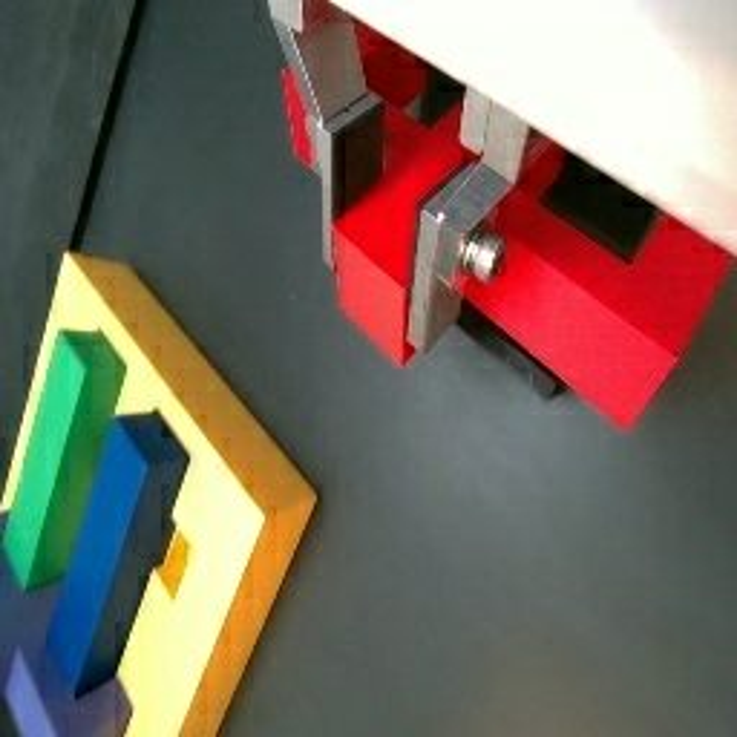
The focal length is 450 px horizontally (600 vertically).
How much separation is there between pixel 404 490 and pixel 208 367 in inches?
6.26

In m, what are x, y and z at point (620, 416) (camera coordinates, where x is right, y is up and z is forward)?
(0.084, -0.011, 0.144)

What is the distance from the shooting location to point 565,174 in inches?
7.99

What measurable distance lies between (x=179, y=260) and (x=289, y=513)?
18.5 cm

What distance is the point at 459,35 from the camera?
0.072 meters

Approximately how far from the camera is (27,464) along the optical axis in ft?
0.994

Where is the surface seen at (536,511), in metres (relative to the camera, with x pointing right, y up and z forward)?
(0.088, -0.052, 0.223)

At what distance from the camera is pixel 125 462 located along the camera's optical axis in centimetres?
25.2

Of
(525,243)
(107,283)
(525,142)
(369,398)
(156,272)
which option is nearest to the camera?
(525,142)

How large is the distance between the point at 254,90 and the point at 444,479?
0.235 metres

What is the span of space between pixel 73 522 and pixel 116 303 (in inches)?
4.72

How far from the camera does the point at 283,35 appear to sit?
13.2 centimetres

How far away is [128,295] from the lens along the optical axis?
0.336 meters

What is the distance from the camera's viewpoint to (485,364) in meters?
0.236

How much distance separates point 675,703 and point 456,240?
0.192 m

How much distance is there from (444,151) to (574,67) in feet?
0.372

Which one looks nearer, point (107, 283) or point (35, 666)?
point (35, 666)

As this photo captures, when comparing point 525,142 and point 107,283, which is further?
point 107,283

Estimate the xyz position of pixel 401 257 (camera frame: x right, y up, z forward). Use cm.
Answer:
(1.4, 2.8, 14.9)

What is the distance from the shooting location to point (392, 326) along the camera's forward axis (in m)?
0.153

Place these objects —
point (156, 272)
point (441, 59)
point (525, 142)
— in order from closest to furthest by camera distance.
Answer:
point (441, 59) → point (525, 142) → point (156, 272)

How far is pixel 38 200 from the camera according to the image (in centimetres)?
39.1

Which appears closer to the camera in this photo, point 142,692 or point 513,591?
point 513,591
